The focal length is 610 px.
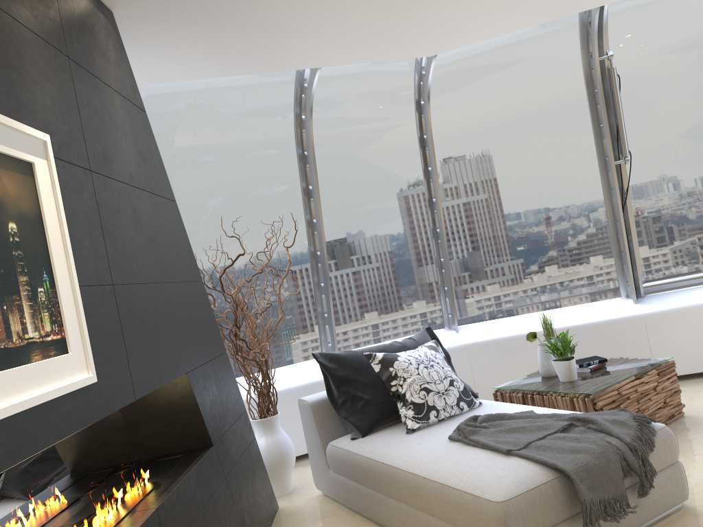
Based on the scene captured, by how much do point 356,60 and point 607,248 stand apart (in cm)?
307

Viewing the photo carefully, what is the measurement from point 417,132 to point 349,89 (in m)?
0.81

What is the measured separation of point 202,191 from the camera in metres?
5.12

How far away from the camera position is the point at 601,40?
16.3 ft

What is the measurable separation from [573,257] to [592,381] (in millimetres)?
1920

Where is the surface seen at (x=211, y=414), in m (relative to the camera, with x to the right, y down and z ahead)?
(-0.72, 0.77, 3.12)

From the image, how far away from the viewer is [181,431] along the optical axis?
3.00 m

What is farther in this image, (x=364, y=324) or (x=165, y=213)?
(x=364, y=324)

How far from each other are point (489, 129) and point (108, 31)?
3.68 metres

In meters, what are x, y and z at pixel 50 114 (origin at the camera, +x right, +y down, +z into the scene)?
(-1.01, -0.50, 2.04)

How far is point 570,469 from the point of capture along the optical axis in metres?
2.63

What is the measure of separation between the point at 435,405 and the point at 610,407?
1142 mm

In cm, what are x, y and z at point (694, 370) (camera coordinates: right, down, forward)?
(292, 91, 519)

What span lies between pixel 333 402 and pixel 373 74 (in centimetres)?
280

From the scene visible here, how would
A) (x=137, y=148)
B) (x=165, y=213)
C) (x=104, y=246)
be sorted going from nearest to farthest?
(x=104, y=246) → (x=137, y=148) → (x=165, y=213)

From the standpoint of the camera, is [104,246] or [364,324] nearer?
[104,246]

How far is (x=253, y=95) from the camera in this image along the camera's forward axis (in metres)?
4.95

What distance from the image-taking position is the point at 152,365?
247 cm

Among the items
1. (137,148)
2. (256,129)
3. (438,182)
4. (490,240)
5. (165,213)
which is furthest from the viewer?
(490,240)

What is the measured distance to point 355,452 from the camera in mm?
3658

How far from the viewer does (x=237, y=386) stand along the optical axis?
12.2 feet

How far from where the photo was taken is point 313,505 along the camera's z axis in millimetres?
4084

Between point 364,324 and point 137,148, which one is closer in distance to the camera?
point 137,148
